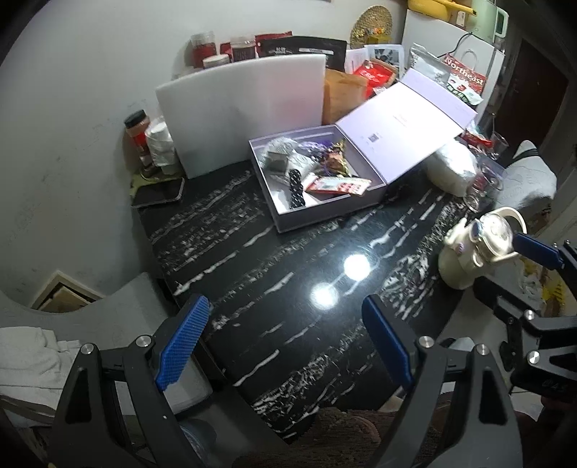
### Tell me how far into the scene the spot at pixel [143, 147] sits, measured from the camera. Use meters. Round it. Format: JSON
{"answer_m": 0.44}

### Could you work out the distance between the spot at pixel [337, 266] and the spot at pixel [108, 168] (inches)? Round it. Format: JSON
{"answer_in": 24}

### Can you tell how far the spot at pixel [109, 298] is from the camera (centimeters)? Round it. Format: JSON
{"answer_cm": 61}

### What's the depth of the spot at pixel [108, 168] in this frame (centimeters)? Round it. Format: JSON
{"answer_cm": 44}

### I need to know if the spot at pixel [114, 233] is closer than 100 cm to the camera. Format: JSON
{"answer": true}

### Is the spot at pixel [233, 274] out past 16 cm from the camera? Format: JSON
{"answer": true}

